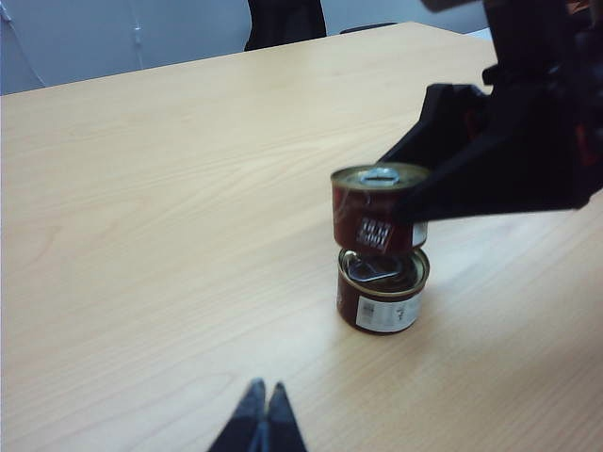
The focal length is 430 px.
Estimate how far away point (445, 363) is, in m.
0.247
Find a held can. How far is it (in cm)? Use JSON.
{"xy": [374, 212], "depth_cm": 21.9}
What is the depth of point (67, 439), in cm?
21.3
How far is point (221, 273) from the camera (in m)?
0.308
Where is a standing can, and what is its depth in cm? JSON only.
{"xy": [382, 293], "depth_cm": 24.0}
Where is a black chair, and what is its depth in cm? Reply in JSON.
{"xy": [285, 18], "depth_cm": 160.6}
